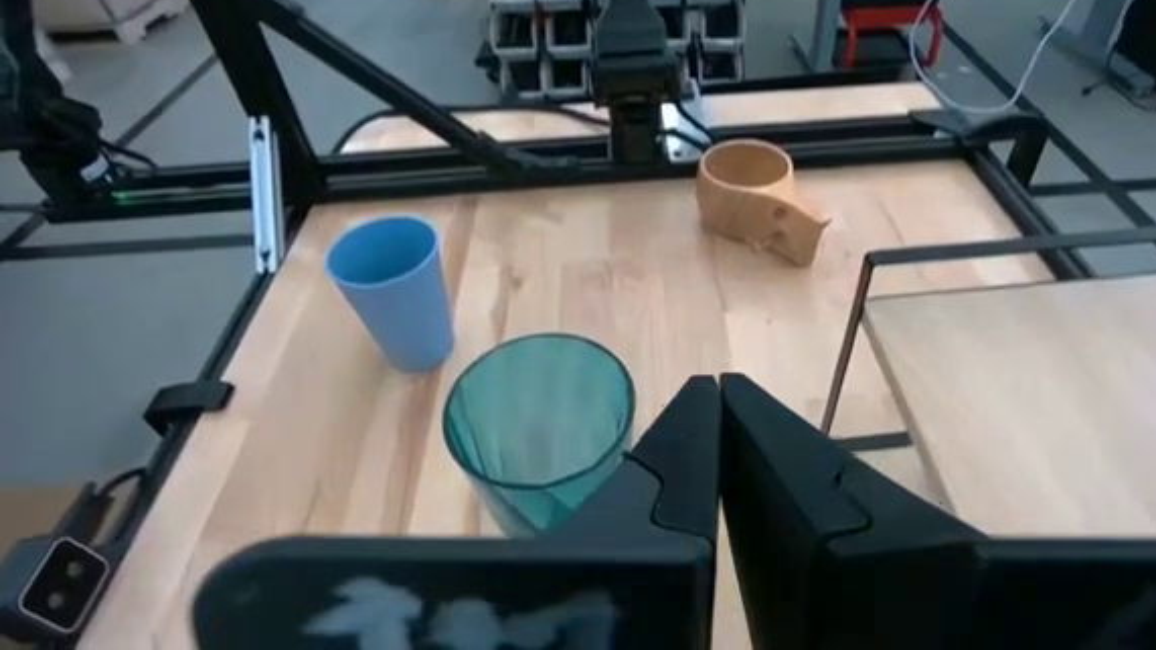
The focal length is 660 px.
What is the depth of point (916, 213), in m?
0.656
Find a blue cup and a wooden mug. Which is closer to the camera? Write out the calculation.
Blue cup: at (385, 258), depth: about 51.4 cm
Wooden mug: at (758, 213), depth: about 59.5 cm
Compare the depths: 51.4 < 59.5
Closer: blue cup
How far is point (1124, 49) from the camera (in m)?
2.650
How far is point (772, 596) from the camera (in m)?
0.073
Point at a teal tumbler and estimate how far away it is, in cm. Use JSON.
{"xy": [537, 424], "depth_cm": 36.2}
